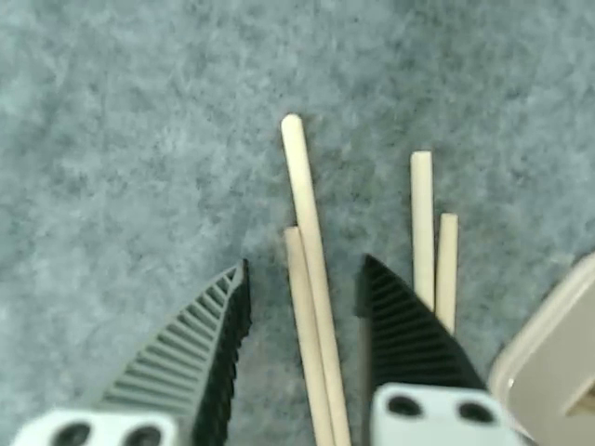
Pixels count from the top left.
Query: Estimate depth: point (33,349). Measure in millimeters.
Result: 134 mm
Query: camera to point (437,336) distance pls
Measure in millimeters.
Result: 94 mm
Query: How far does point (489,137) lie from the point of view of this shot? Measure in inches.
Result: 5.5 in
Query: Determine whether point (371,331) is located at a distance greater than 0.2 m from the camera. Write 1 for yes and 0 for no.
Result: 0
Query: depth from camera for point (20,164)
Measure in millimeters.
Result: 122 mm
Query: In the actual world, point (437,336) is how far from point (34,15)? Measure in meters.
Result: 0.131 m
